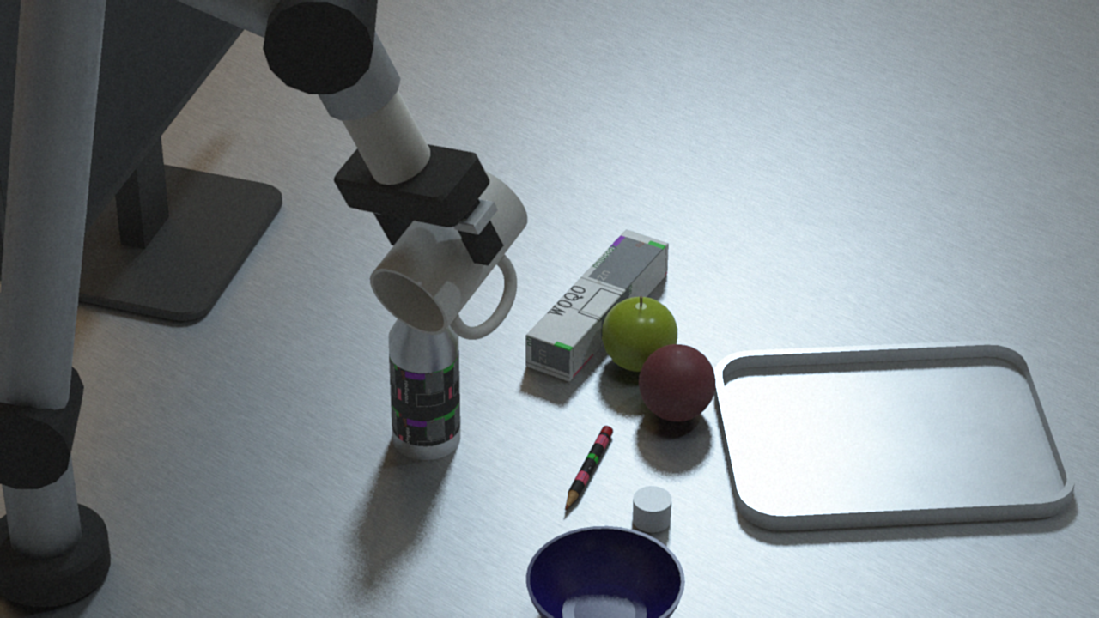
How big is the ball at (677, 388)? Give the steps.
Actual size ≈ 6.5 cm
Endpoints: (677, 344), (677, 421)
Apparent size = 421 - 344 = 77 px
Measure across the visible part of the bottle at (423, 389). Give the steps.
Actual size ≈ 5.8 cm
Endpoints: (391, 390), (459, 388)
Apparent size = sqrt((459 - 391)^2 + (390 - 388)^2) = 68 px
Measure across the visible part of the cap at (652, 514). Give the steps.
Actual size ≈ 3.8 cm
Endpoints: (652, 486), (652, 531)
Apparent size = 531 - 486 = 45 px
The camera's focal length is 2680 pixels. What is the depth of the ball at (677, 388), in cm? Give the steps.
Distance from the camera = focal length * actual size / apparent size = 2680 * 6.5 / 77 = 226.2 cm
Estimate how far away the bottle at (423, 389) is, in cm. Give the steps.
Distance from the camera = focal length * actual size / apparent size = 2680 * 5.8 / 68 = 228.6 cm
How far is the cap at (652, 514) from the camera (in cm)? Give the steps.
Distance from the camera = focal length * actual size / apparent size = 2680 * 3.8 / 45 = 226.3 cm
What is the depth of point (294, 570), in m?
2.169
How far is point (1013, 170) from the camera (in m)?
2.633
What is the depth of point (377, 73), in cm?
184.6
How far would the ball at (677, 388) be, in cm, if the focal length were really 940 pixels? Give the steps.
Distance from the camera = focal length * actual size / apparent size = 940 * 6.5 / 77 = 79.4 cm
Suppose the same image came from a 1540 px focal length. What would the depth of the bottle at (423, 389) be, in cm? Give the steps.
Distance from the camera = focal length * actual size / apparent size = 1540 * 5.8 / 68 = 131.4 cm
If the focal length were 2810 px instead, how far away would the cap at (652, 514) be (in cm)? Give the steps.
Distance from the camera = focal length * actual size / apparent size = 2810 * 3.8 / 45 = 237.3 cm
